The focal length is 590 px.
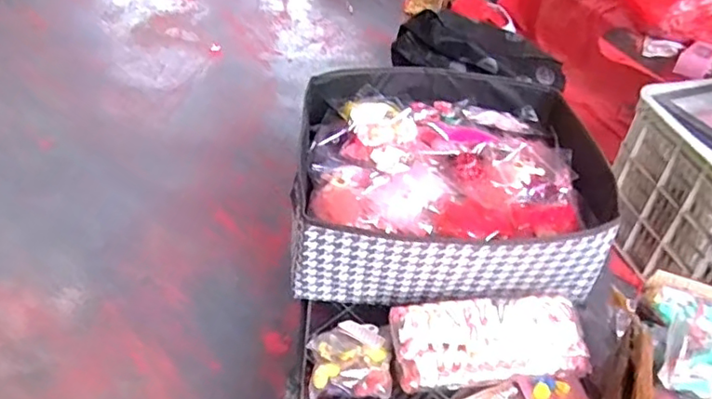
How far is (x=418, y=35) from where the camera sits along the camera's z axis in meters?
1.47

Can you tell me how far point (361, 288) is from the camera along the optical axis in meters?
0.77

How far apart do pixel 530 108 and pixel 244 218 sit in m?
0.59

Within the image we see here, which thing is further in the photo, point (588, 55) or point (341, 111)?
point (588, 55)

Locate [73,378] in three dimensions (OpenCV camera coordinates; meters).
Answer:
(-0.439, 0.278, 0.920)

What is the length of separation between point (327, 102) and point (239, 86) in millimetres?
738

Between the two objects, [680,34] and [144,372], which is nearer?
[144,372]

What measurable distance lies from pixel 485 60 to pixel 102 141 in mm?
939

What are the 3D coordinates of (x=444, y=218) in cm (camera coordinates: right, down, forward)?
(11.0, 2.3, 73.5)

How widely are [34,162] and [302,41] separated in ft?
2.70

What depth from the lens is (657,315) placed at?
742 millimetres

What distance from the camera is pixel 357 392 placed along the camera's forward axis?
2.241ft

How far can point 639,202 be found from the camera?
113.4cm

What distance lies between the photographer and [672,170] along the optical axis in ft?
3.40

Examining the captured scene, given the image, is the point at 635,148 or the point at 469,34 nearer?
the point at 635,148

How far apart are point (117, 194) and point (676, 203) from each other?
108.7 cm

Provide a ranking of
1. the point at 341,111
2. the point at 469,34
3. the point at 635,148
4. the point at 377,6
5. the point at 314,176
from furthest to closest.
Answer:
the point at 377,6
the point at 469,34
the point at 635,148
the point at 341,111
the point at 314,176

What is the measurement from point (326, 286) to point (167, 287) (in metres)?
0.44

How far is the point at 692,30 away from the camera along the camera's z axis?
1.41m

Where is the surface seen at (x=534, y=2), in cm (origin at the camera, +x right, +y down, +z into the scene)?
(55.1, -60.8, 181.9)

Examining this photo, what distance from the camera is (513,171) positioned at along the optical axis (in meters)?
0.78

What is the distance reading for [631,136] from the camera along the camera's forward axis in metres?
1.13

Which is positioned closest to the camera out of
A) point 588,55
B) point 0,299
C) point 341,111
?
point 341,111
